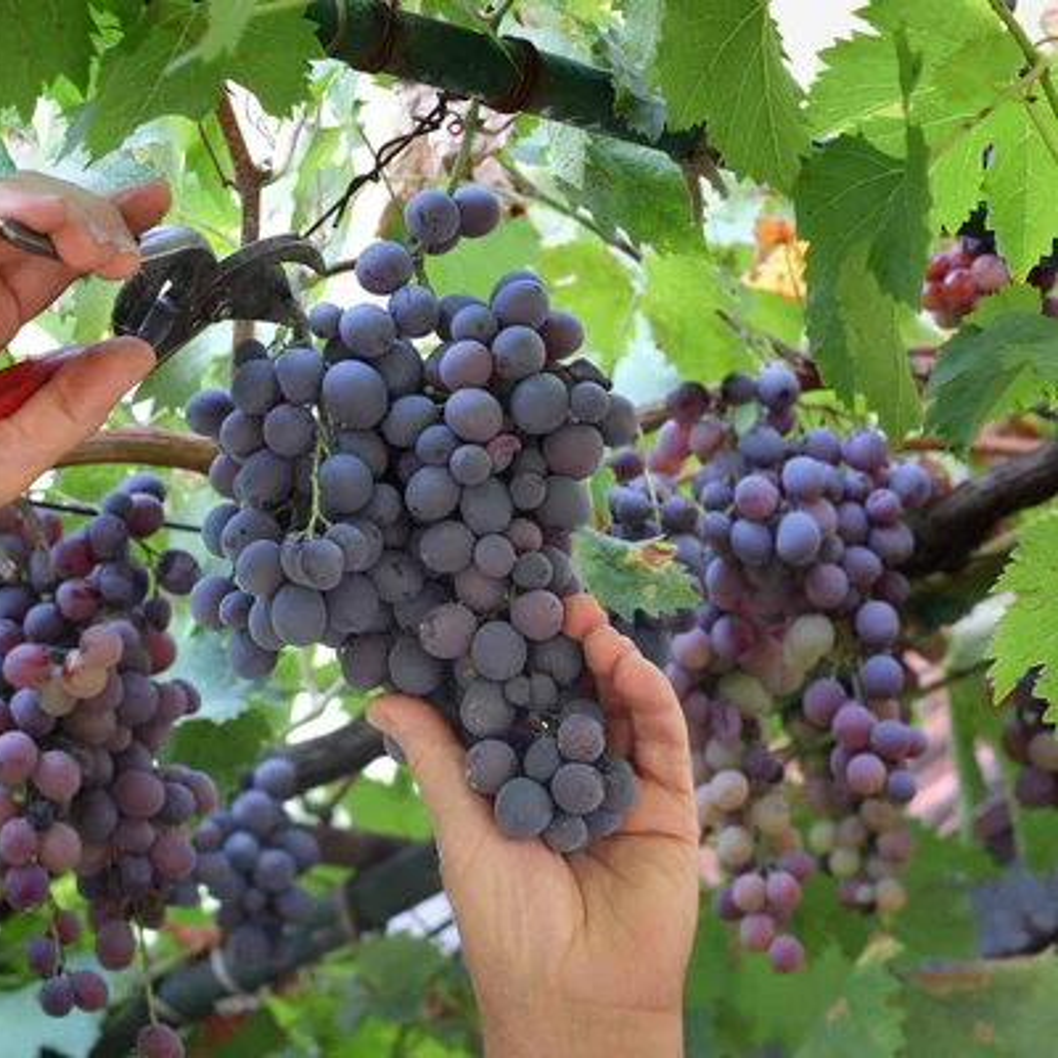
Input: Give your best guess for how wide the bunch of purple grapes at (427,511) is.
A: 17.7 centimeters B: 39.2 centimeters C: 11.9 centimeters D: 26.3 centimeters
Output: A
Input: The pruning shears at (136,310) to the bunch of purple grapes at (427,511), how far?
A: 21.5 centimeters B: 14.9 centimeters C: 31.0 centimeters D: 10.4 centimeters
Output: B
